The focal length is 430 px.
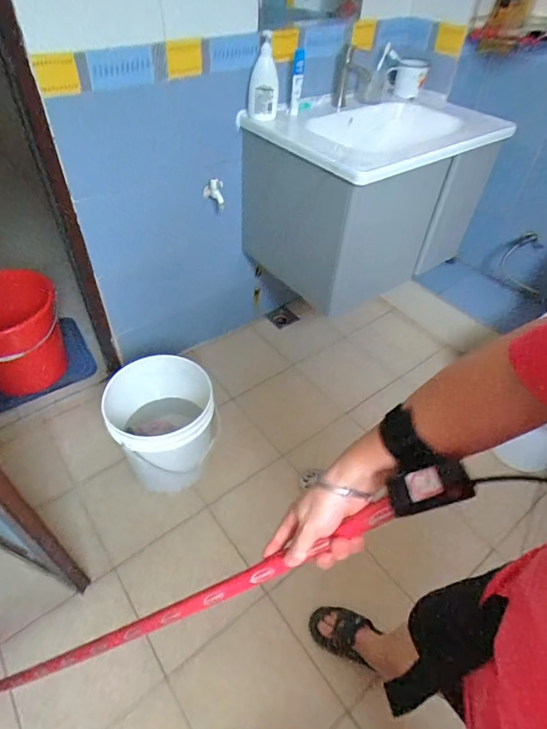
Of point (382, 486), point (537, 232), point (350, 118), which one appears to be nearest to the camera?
point (382, 486)

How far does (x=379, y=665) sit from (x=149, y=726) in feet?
1.736

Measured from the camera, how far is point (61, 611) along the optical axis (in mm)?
1124

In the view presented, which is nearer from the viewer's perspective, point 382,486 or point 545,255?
point 382,486

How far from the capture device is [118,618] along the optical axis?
110.0 cm

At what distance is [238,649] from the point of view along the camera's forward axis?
42.89 inches

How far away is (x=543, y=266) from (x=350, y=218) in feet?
2.876

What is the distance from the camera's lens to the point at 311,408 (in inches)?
63.95

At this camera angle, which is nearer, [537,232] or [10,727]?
[10,727]

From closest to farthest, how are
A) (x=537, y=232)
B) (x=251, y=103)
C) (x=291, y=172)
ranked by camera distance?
(x=251, y=103) < (x=291, y=172) < (x=537, y=232)

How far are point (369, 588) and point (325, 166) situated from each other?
1113 mm

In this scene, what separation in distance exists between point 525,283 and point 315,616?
1531mm

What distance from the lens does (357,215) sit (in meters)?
1.499

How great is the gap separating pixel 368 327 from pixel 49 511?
1430 millimetres

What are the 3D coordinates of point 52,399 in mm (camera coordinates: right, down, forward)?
(-813, 126, 1560)

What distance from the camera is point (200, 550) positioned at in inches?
47.26

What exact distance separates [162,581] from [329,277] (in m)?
1.254

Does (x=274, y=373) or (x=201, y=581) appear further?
(x=274, y=373)

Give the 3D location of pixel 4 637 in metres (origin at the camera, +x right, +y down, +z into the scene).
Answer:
(-0.660, 0.666, 1.067)

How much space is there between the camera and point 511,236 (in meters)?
1.719

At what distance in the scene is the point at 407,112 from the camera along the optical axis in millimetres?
1530

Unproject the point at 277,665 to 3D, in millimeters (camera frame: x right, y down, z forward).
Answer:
(9, 723, 1078)

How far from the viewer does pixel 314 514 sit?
17.68 inches
